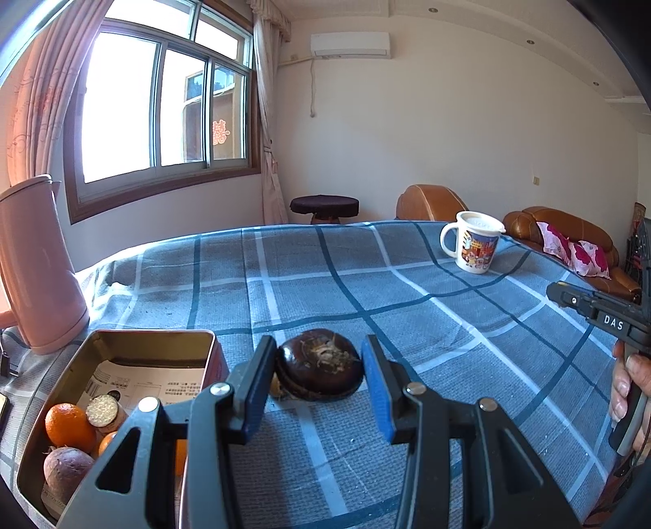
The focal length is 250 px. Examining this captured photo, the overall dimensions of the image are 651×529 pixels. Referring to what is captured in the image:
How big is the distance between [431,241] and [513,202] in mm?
2572

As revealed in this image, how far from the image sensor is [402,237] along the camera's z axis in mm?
453

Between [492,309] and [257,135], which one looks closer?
[492,309]

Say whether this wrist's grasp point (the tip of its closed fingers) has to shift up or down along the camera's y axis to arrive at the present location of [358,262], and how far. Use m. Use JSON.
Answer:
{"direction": "up", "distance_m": 0.062}

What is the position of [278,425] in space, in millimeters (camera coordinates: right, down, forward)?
(-30, 111, 163)

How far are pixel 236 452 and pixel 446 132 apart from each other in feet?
8.95

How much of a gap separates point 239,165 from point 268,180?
14.15 inches

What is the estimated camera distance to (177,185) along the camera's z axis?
1253 millimetres

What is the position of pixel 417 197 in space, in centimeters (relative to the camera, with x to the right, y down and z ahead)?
(62.9, -50.9, 143.0)

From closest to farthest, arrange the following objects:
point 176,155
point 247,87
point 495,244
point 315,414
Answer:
point 315,414 < point 495,244 < point 176,155 < point 247,87

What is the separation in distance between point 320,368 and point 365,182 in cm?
251.3

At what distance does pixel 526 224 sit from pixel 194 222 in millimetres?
2856

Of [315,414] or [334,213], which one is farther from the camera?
[334,213]

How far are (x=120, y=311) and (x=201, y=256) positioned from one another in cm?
15.7

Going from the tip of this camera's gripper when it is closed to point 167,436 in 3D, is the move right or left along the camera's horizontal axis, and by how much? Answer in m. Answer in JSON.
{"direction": "left", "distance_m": 0.050}

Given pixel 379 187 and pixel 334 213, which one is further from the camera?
pixel 379 187

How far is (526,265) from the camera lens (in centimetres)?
36.3

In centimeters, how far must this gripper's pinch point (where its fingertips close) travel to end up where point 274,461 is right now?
9.5

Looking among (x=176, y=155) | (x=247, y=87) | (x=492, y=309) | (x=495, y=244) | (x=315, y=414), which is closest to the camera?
(x=315, y=414)

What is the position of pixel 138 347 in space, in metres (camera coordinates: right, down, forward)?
(-0.176, 0.068, 0.191)

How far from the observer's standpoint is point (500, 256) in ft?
1.38

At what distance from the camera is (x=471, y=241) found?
38.5cm

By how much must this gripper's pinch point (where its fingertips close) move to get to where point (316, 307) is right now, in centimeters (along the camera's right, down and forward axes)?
(-0.2, 0.1, 17.6)

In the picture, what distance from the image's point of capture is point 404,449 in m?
0.14

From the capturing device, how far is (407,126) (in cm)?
200.2

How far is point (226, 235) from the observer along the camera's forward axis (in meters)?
0.39

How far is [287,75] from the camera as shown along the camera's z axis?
6.473ft
